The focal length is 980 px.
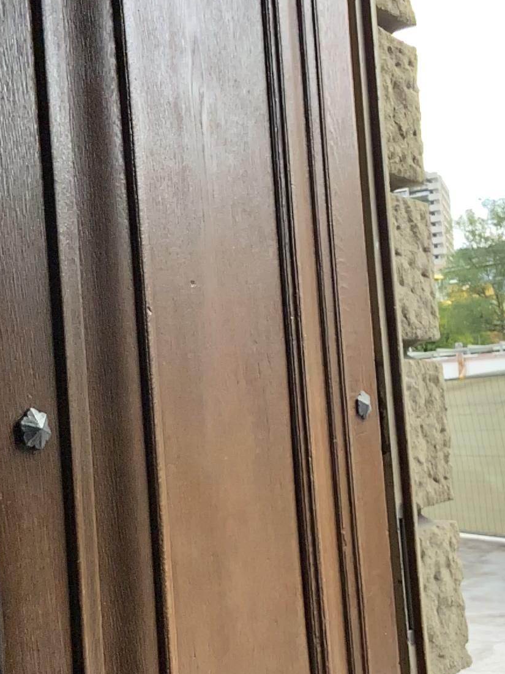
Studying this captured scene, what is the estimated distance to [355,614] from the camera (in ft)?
6.77

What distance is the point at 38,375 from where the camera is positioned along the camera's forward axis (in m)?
1.43

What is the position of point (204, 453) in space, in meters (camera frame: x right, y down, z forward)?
(-0.09, 0.21, 1.73)

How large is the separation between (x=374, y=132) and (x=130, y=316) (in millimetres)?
1089

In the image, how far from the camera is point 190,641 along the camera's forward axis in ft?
5.37

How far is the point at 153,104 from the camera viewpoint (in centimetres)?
172

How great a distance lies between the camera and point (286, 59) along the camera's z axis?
2087mm

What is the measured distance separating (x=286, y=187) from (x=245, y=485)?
63 centimetres

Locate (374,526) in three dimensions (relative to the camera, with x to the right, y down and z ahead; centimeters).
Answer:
(27, 42, 216)

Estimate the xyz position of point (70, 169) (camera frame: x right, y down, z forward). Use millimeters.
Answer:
(-282, -261, 1535)

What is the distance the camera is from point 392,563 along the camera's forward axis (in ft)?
7.30

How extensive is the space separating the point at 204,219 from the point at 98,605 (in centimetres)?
72

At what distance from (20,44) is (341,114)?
3.14 ft

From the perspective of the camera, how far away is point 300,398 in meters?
1.99

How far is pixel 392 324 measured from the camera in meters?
2.63

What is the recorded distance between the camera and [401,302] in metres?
3.06
